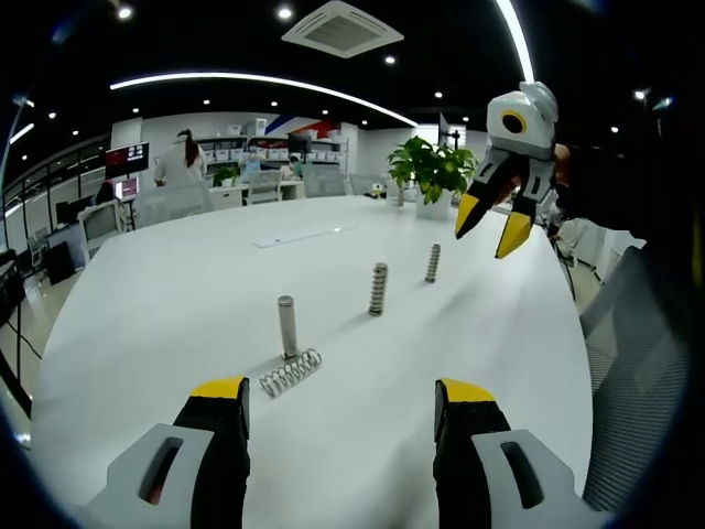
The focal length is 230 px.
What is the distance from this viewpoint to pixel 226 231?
55.9 cm

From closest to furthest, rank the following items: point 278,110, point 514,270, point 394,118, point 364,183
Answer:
1. point 514,270
2. point 364,183
3. point 278,110
4. point 394,118

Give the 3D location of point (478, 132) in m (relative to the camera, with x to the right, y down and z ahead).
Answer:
(3.368, -3.617, 4.464)

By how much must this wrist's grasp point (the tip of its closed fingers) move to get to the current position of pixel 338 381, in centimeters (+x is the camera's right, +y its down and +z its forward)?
(-1.0, 2.5, 5.1)

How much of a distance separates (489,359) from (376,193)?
1.30m

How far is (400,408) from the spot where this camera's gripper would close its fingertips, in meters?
0.06

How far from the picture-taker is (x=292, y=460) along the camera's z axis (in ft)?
0.34

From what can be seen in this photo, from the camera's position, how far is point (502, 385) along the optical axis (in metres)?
0.15

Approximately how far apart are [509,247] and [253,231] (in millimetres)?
551

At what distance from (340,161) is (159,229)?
6523 mm

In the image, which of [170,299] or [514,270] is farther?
[514,270]

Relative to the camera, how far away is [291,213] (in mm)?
795

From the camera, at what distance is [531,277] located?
1.244 ft

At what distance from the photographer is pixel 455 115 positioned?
4.33 meters

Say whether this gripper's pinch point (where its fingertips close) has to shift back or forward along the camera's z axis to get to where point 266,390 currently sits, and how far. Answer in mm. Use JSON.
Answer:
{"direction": "forward", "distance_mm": 36}

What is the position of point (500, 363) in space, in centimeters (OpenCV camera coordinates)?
(14.9, 8.7, 17.9)

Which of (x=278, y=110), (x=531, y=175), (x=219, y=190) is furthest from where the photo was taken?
(x=278, y=110)

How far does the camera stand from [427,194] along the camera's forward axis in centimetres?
79.3

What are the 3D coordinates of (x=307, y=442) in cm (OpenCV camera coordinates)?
(-2.5, 10.5, 11.7)

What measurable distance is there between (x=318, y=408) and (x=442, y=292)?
234 mm

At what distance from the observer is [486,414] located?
6.6 centimetres

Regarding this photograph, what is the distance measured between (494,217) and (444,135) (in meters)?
1.23

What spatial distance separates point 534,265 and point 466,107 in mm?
5360

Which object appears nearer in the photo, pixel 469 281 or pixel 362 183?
pixel 469 281

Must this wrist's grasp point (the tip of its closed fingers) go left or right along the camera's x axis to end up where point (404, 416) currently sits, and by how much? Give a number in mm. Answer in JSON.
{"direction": "right", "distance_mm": 37}

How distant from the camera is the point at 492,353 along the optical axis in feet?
0.63

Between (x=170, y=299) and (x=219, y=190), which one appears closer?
(x=170, y=299)
